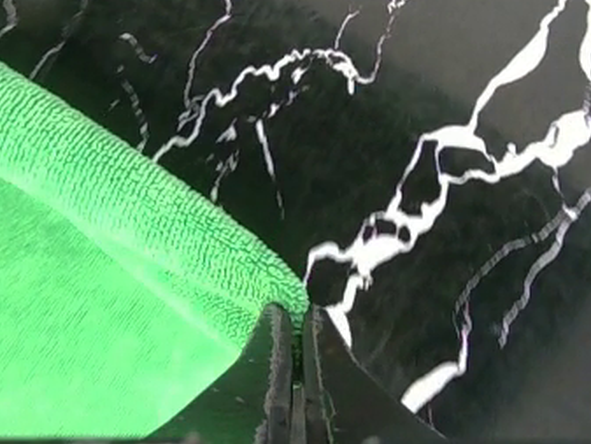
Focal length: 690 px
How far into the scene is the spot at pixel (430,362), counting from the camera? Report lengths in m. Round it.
0.22 metres.
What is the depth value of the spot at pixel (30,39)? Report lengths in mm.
225 millimetres.
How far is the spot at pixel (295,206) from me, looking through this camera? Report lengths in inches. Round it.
9 inches.
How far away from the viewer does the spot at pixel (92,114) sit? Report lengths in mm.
225 millimetres.
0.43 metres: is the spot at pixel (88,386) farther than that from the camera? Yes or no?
No.
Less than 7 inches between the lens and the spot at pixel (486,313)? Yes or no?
No.
